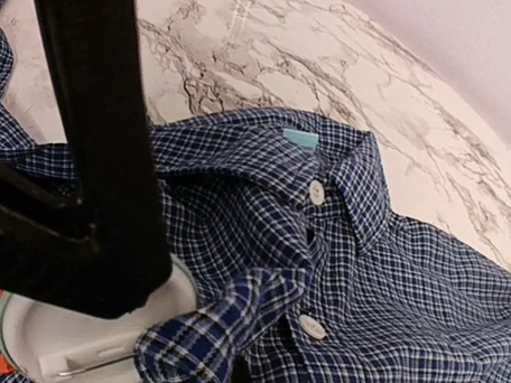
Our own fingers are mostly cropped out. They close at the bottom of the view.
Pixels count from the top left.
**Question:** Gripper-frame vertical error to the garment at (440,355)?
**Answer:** Down 39 mm.

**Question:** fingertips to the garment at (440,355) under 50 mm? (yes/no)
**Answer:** No.

